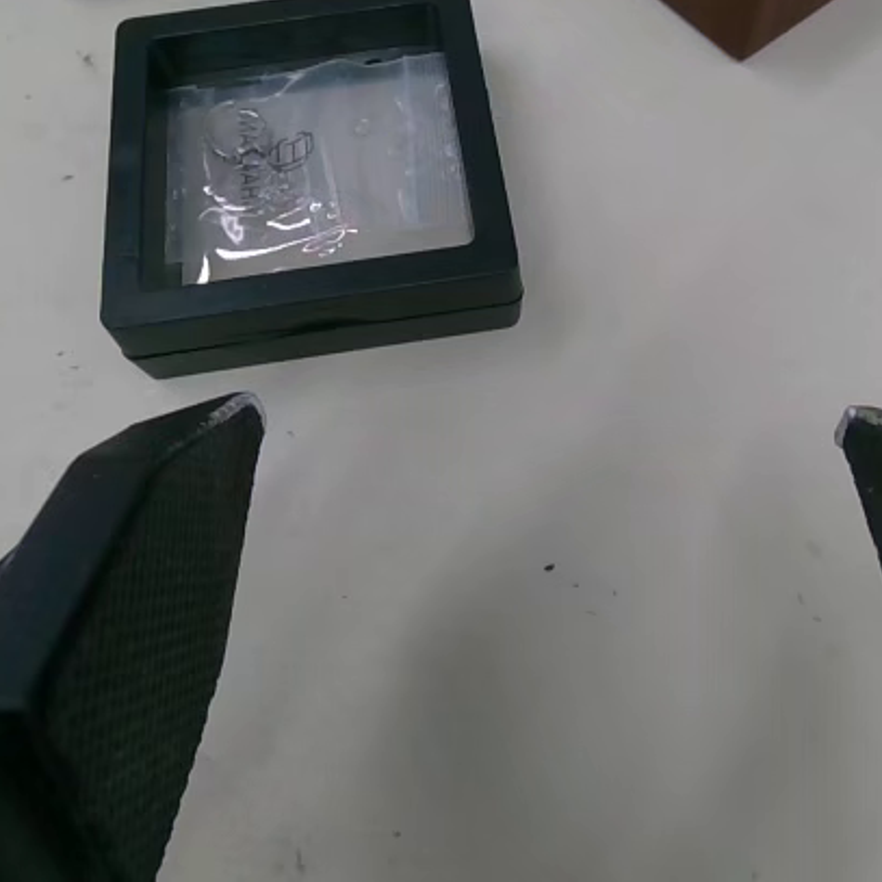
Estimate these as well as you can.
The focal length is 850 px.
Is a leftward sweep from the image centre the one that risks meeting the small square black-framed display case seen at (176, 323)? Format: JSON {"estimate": "yes"}
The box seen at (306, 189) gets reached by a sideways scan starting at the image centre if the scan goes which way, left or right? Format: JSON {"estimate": "left"}
